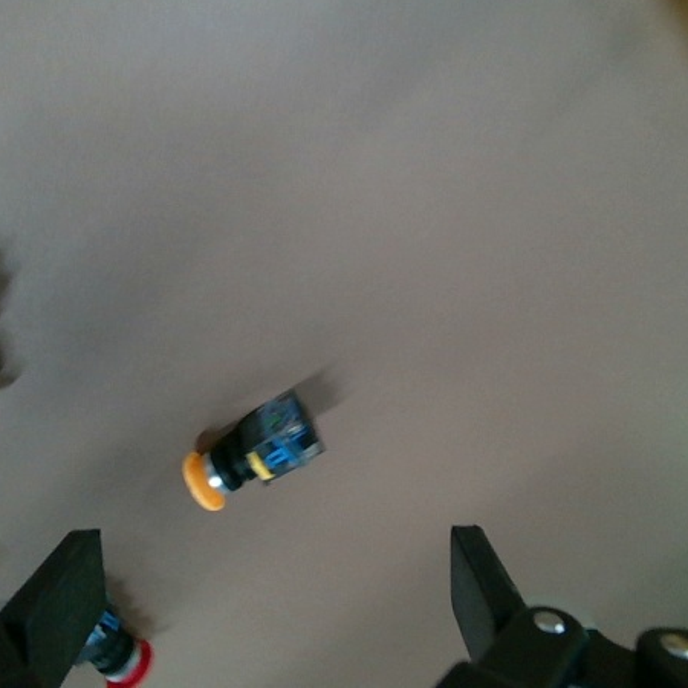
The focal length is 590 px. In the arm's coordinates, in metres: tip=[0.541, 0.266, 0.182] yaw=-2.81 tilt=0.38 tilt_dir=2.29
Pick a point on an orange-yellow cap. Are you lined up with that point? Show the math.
Orange-yellow cap: at (207, 496)
Spot straight below the gripper: (242, 282)
Error right in the picture ≈ -0.030 m
Error up in the picture ≈ -0.122 m
Picture right, in the arm's axes = (cos(yaw), sin(yaw)) = (cos(-2.81), sin(-2.81)) = (-0.946, -0.326)
Picture up, in the arm's axes = (-sin(yaw), cos(yaw)) = (0.326, -0.946)
Move = error right * picture right + error up * picture up = -0.030 * (-0.946, -0.326) + (-0.122) * (0.326, -0.946) = (-0.011, 0.125) m
Target = tip + move = (0.541, 0.266) + (-0.011, 0.125) = (0.530, 0.391) m
Distance to move = sqrt((-0.011)^2 + 0.125^2) = 0.125 m
Lined up (within 0.02 m)? 0.125 >= 0.02, so no
